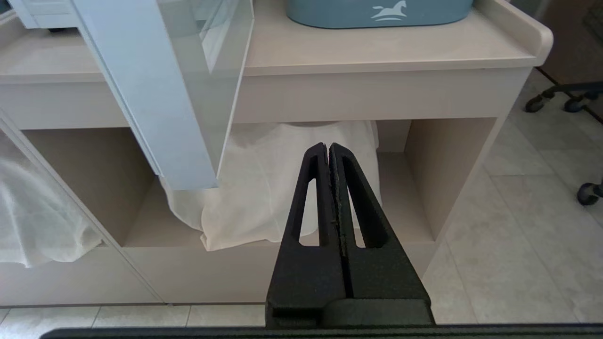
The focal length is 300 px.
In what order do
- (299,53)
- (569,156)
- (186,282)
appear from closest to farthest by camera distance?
(299,53)
(186,282)
(569,156)

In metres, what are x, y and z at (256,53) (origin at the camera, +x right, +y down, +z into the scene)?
(-0.069, -0.172, 0.457)

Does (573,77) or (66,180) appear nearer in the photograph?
(66,180)

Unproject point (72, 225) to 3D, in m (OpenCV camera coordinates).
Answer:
(-0.599, 0.147, 0.788)

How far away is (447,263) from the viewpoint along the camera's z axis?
1.152 m

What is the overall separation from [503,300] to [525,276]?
14.5 cm

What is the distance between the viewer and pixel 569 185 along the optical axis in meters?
1.374

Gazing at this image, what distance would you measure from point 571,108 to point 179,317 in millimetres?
2200

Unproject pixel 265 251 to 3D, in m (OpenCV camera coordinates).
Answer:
(-0.098, 0.215, 0.802)

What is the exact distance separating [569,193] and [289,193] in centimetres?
136.8

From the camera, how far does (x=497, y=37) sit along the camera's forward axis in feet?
1.538

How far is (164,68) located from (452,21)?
1.704 ft

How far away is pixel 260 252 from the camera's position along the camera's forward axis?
31.66 inches

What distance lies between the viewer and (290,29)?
515 millimetres

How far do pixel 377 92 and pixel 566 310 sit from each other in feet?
3.748

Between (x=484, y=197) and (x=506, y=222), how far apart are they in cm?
13.3

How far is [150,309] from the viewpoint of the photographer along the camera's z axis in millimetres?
1057

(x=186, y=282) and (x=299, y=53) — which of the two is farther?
(x=186, y=282)

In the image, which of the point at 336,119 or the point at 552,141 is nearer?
the point at 336,119

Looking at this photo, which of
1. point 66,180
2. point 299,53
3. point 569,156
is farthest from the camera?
point 569,156

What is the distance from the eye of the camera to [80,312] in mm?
1059

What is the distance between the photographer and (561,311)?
40.84 inches

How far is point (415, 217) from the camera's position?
0.832m
